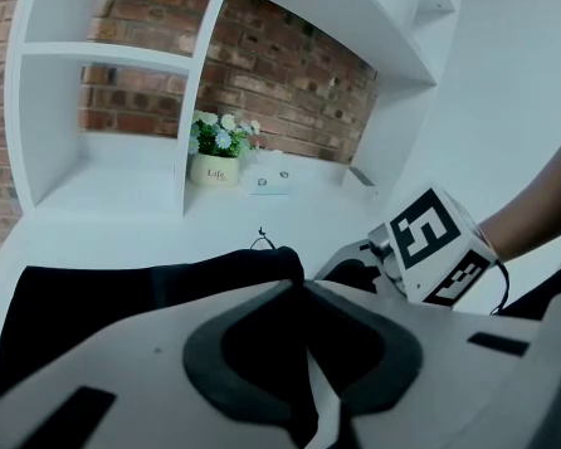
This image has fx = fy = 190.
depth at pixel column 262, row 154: 540 millimetres
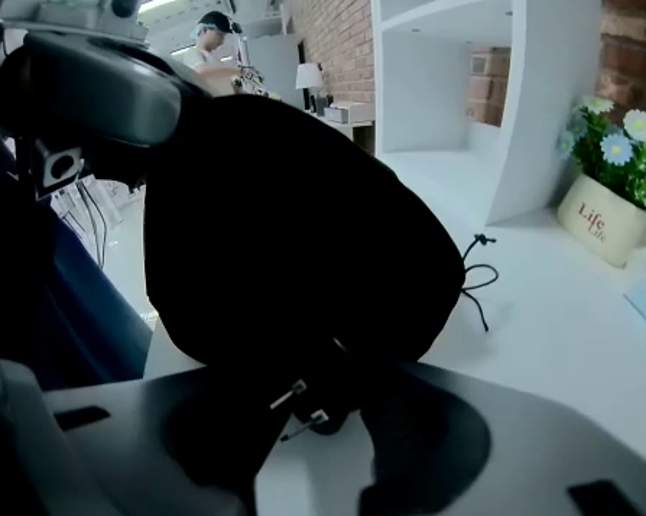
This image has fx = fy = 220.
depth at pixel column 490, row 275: 172 millimetres
